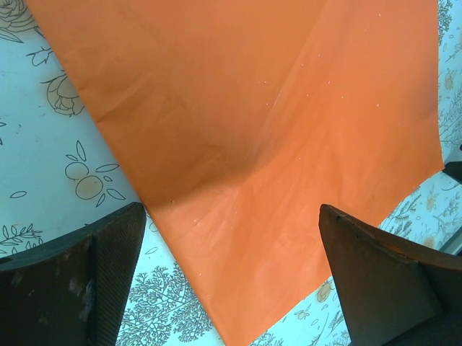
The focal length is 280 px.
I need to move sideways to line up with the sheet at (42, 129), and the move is 8 cm to the left.
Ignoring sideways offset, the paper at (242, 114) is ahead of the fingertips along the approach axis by 5 cm.
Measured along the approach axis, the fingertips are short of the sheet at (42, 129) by 1 cm.
